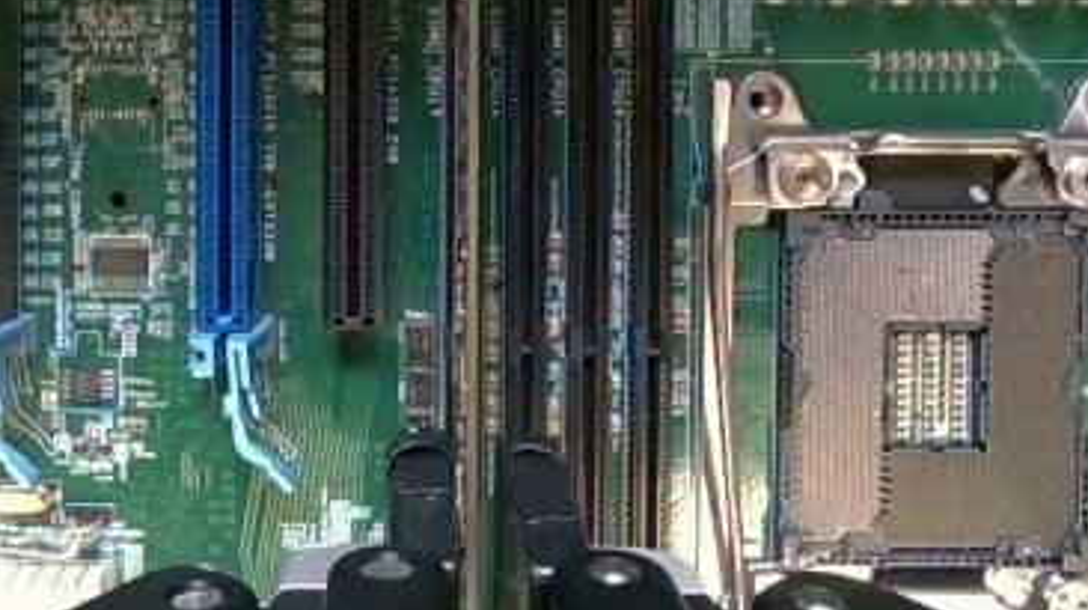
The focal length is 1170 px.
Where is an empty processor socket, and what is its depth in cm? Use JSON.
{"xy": [925, 391], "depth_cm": 19.1}
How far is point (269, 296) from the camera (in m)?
0.196
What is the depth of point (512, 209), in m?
0.192
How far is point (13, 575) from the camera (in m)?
0.193
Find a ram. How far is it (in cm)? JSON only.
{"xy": [471, 299], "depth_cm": 19.1}
